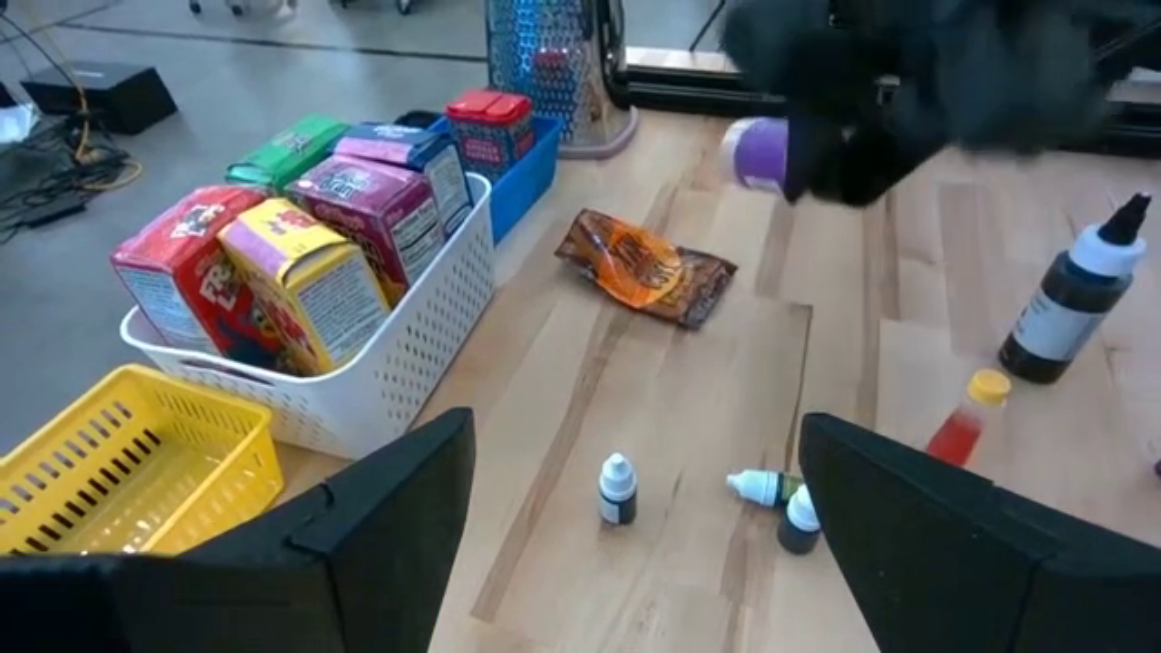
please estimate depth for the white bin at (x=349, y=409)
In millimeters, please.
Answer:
299mm
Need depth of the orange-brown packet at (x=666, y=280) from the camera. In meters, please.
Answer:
0.431m
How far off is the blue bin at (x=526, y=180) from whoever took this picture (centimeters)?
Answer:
49.6cm
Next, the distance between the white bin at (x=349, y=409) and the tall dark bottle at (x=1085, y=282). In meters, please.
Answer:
0.385m
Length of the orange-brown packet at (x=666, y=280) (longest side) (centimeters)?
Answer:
11.9cm
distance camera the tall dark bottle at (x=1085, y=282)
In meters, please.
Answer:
0.301m
